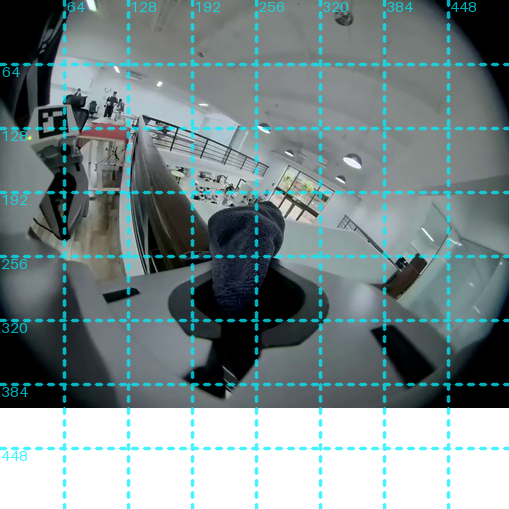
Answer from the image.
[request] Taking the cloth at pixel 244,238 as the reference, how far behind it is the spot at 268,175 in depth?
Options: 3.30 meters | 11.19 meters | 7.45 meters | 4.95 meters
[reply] 7.45 meters
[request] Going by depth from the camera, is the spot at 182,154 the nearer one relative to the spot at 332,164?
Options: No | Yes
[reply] Yes
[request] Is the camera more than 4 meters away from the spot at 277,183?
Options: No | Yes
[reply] Yes
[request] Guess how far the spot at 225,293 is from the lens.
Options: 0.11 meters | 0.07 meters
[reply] 0.07 meters
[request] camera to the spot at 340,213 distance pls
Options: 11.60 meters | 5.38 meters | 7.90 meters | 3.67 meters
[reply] 5.38 meters
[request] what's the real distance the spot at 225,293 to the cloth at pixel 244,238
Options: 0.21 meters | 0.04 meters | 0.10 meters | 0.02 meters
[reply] 0.04 meters
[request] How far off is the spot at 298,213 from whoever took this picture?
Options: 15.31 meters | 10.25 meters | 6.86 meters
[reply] 6.86 meters
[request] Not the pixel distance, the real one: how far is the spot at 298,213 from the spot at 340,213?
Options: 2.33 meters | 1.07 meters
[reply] 2.33 meters
